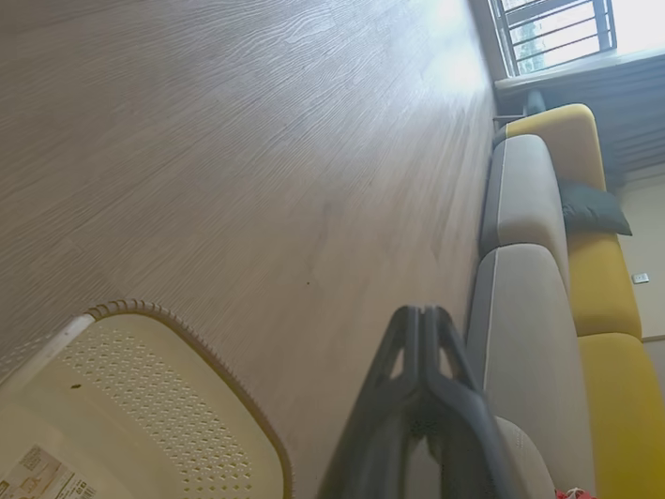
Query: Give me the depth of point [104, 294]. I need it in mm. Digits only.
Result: 561
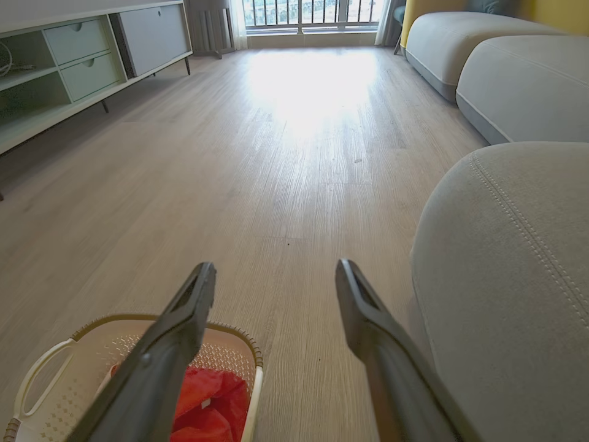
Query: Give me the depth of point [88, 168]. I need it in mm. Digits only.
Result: 1195
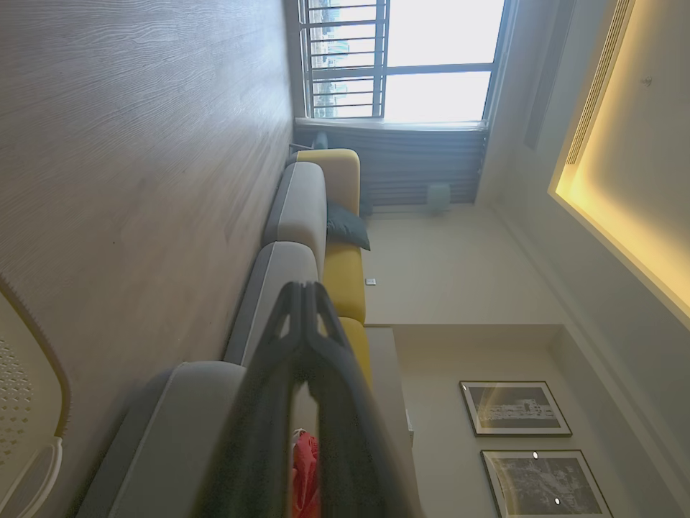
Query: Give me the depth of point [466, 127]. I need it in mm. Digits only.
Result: 3854
